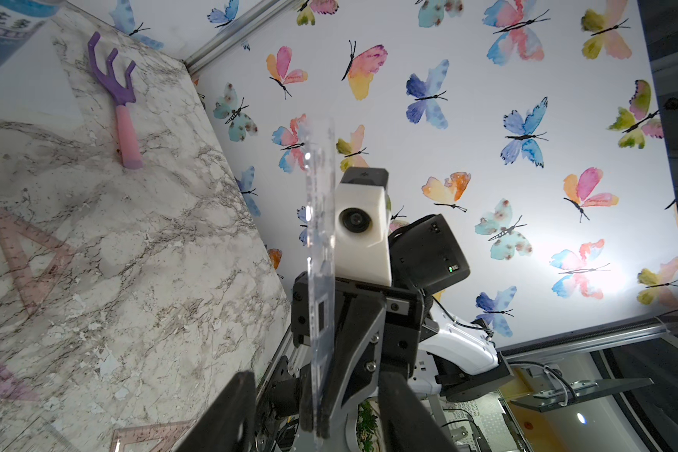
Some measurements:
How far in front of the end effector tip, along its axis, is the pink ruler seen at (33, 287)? ~15.7 centimeters.
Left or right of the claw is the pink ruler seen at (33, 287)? Left.
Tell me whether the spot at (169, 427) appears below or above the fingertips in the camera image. Below.
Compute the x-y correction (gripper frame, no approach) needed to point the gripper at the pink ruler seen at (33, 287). 29.5 centimeters left / 7.8 centimeters down.
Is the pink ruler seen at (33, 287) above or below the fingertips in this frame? Above.
